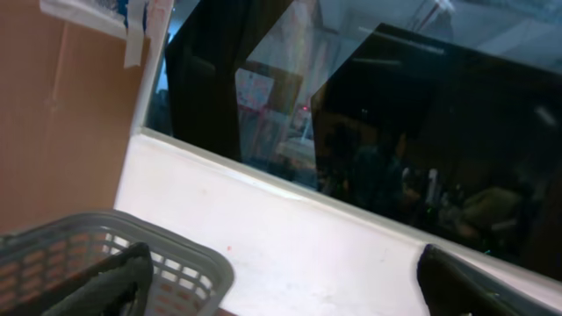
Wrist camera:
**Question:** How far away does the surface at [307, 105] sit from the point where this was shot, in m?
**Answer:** 0.688 m.

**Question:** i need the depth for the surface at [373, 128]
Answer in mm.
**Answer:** 667 mm.

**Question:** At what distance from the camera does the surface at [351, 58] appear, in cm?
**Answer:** 65.5 cm.

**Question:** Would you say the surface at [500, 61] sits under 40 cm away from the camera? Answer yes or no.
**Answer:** No.

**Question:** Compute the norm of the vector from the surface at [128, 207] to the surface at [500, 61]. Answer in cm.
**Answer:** 96.3 cm.

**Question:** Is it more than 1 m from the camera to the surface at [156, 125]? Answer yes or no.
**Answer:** No.

